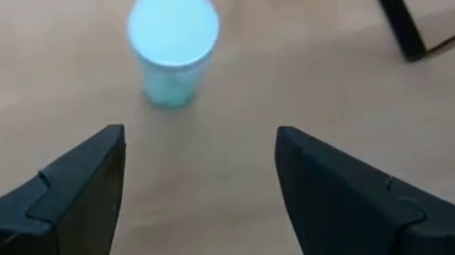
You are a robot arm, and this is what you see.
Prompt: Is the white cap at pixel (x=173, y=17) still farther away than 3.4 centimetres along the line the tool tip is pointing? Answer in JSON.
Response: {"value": false}

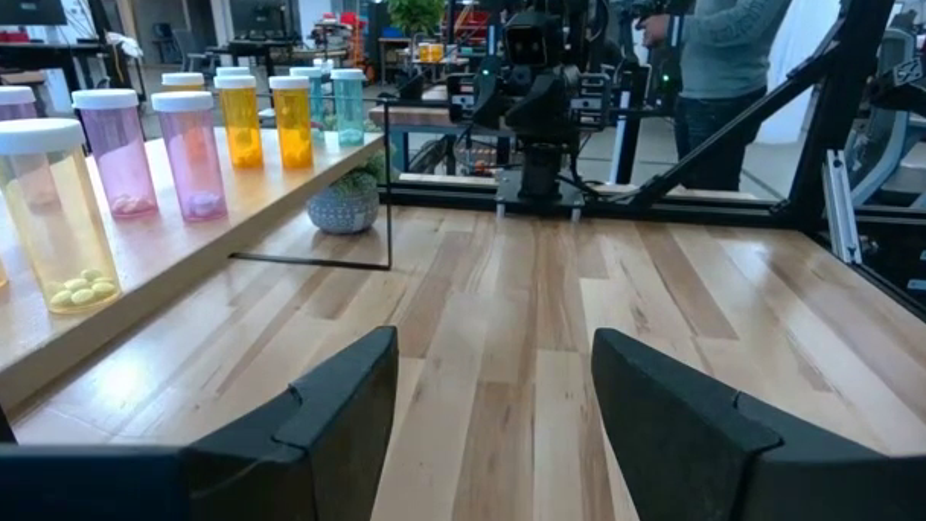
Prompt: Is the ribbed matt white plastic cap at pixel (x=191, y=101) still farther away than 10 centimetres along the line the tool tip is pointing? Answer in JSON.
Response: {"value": true}

